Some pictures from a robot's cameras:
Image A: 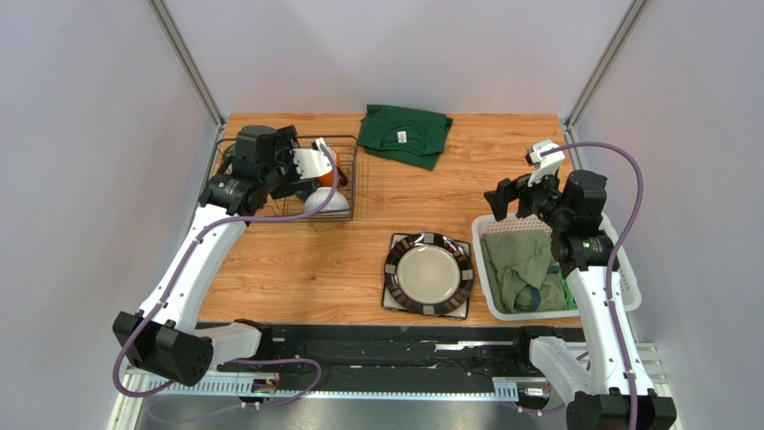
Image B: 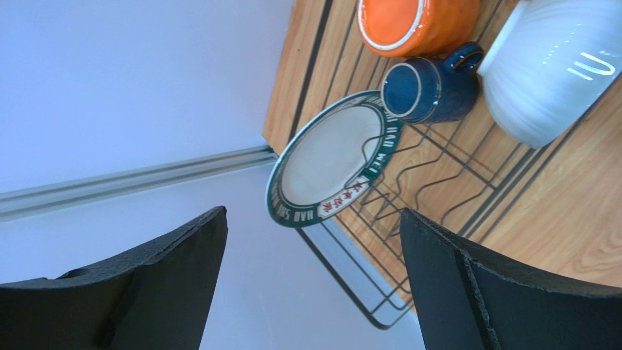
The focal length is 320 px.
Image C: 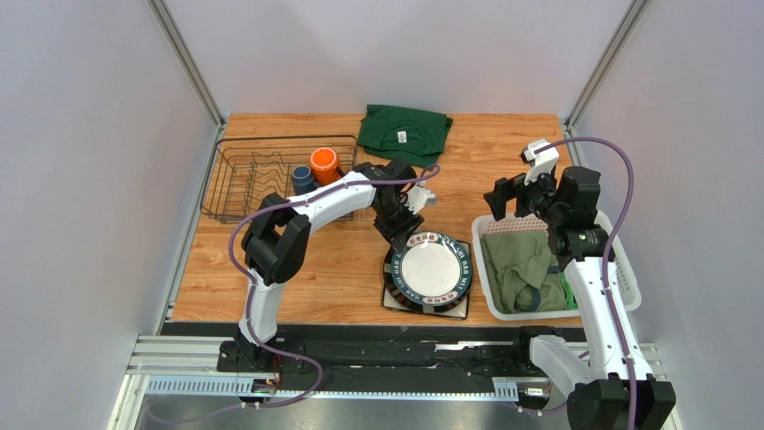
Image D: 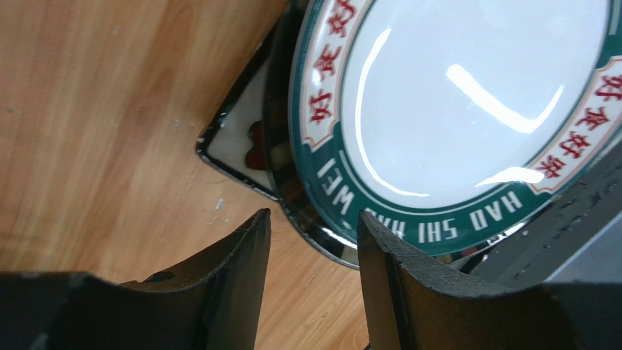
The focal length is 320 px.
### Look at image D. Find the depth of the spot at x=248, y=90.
0.139 meters

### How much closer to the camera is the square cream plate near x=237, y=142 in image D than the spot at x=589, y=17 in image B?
0.032 meters

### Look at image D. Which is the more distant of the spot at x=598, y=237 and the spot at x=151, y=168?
the spot at x=598, y=237

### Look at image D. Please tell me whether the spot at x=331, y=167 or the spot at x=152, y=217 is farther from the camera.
the spot at x=152, y=217

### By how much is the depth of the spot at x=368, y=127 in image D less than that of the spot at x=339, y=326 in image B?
0.340 meters

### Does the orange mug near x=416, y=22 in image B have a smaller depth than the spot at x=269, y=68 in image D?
no

